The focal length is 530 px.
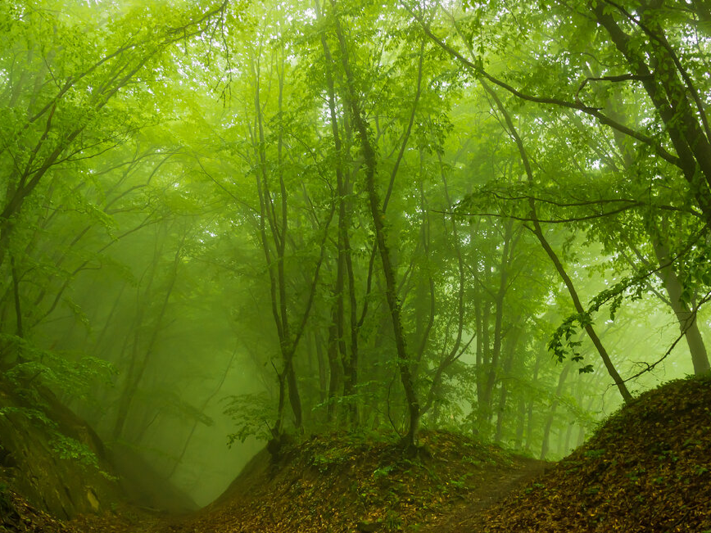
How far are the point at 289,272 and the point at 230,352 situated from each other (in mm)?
14731

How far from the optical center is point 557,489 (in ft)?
23.3

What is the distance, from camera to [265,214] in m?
14.7

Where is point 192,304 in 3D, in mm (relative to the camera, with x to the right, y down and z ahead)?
(-6990, 1640, 23071)

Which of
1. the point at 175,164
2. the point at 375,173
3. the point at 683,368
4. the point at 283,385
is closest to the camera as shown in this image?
the point at 375,173

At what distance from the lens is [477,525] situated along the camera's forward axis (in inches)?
291

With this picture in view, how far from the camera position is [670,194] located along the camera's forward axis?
764cm

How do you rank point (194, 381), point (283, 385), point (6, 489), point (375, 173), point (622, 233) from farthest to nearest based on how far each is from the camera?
point (194, 381)
point (283, 385)
point (375, 173)
point (622, 233)
point (6, 489)

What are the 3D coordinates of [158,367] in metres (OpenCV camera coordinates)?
(-9.94, 5.12, 27.14)

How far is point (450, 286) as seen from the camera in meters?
20.1

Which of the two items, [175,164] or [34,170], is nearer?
[34,170]

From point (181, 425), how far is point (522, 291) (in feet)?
75.7

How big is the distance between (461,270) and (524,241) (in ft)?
8.75

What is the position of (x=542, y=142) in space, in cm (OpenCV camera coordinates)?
(480, -316, 1360)

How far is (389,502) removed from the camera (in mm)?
8920

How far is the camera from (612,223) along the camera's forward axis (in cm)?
847

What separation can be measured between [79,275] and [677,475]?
23755mm

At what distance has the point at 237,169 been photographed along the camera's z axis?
15.5 metres

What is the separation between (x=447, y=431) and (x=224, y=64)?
36.6ft

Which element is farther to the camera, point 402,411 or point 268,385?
point 268,385

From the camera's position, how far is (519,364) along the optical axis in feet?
73.1

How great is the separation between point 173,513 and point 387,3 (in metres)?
14.6

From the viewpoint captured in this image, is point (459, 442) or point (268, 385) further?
point (268, 385)
